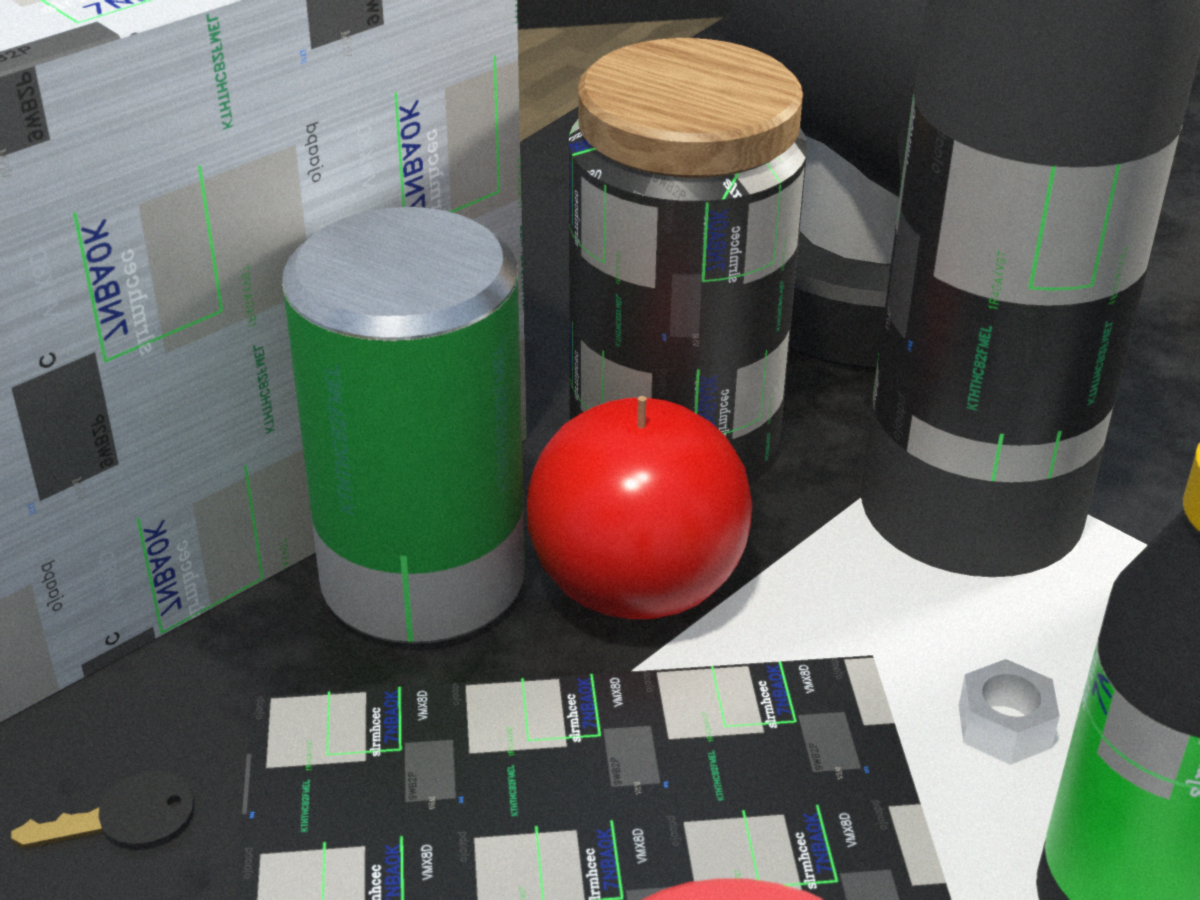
Quick one: depth of the nut at pixel (1015, 695) in mm?
around 506 mm
Depth to the key at pixel (123, 815), please. Report lengths in mm.
around 473 mm
Let me know whether the spot at (1189, 887) is farther from the camera than 1000 mm.
no
i need the depth for the can at pixel (410, 419)
Report lengths in mm.
around 472 mm
